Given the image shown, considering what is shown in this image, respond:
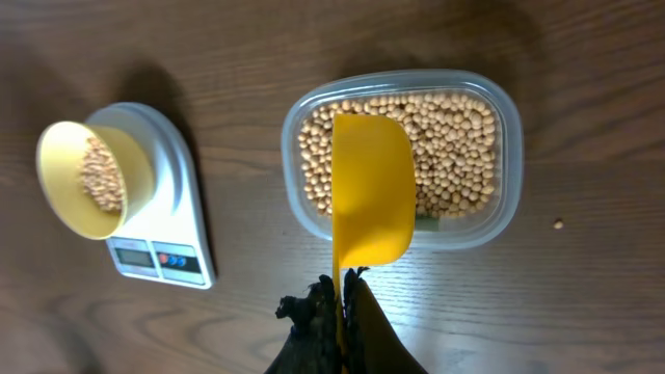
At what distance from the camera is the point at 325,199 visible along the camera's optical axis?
265 millimetres

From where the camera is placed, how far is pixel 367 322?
68 mm

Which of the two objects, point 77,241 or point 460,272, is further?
point 77,241

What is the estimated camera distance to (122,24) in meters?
0.366

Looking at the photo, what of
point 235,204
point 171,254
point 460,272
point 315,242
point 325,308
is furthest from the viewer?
point 171,254

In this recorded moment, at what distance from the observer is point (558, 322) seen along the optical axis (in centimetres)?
28.6

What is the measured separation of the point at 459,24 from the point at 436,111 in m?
0.076

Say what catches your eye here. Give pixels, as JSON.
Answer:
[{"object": "yellow scoop", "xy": [372, 192]}, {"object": "clear tub", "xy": [507, 197]}]

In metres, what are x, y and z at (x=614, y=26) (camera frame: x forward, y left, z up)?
(0.227, -0.193, 0.108)

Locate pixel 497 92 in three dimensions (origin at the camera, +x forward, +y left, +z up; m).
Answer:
(0.198, -0.099, 0.055)

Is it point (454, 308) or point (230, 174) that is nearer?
point (454, 308)

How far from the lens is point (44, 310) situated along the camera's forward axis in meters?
0.569

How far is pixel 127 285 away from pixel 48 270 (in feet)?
0.574

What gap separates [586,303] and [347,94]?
25.9 cm

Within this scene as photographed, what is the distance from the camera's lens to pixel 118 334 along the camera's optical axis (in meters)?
0.512

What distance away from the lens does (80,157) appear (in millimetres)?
365

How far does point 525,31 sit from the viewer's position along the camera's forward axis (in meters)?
0.244

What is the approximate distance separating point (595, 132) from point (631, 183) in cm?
4.5
